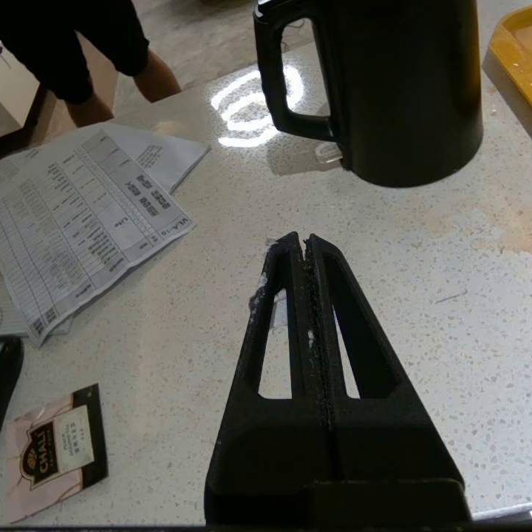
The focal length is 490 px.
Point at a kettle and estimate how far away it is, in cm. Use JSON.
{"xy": [397, 46], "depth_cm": 36.0}
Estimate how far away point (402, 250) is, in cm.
41.8
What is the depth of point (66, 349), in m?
0.48
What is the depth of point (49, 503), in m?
0.39
